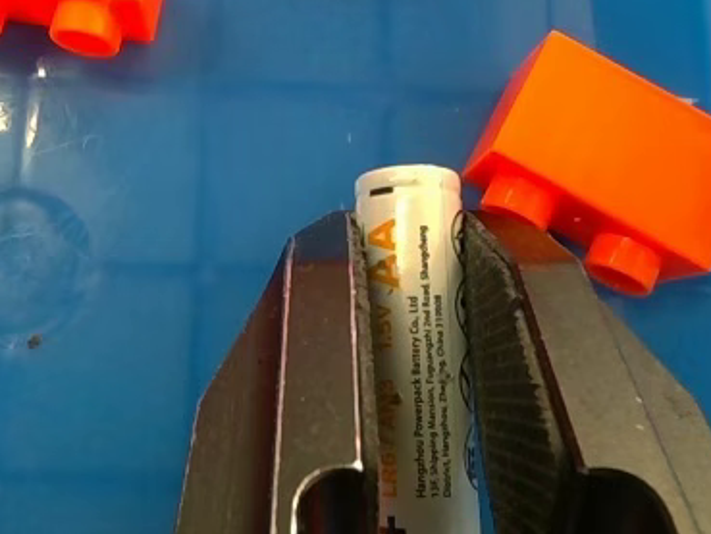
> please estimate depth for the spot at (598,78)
Its depth is about 10.3 cm.
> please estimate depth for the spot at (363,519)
Its depth is about 6.3 cm.
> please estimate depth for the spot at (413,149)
Its depth is about 11.5 cm.
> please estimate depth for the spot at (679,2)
Its depth is about 12.2 cm.
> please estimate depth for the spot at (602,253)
Its depth is about 10.5 cm.
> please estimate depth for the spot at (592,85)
Its depth is about 10.3 cm.
